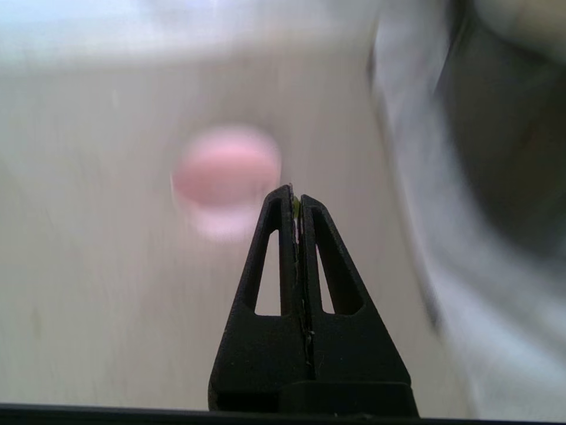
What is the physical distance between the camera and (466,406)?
302 millimetres

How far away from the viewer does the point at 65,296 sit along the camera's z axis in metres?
0.381

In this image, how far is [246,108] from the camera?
0.559 meters

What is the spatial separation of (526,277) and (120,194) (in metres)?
0.443

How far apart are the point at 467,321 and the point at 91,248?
0.387m

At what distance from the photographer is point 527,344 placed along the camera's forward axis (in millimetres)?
325

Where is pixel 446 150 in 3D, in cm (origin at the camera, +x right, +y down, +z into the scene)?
(18.9, -7.2, 46.0)

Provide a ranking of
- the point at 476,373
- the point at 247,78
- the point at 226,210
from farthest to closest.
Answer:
the point at 247,78 > the point at 226,210 > the point at 476,373

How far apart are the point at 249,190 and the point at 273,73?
0.253 meters

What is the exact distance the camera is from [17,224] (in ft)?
1.456

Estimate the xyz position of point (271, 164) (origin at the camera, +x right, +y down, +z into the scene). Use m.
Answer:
(-0.014, -0.055, 0.442)

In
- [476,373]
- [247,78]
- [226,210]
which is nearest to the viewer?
[476,373]

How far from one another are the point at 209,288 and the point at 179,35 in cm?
48.4

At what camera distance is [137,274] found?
39.3cm

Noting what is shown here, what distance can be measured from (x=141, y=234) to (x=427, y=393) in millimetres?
321

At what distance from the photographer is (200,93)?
0.591 meters

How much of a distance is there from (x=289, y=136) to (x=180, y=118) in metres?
0.166

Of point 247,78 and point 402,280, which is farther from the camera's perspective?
point 247,78

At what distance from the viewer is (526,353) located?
32.0 cm

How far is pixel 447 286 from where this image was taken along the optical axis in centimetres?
36.4

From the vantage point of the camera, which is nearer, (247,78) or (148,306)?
(148,306)

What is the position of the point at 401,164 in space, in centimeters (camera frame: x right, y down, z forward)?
(13.6, -5.5, 45.8)
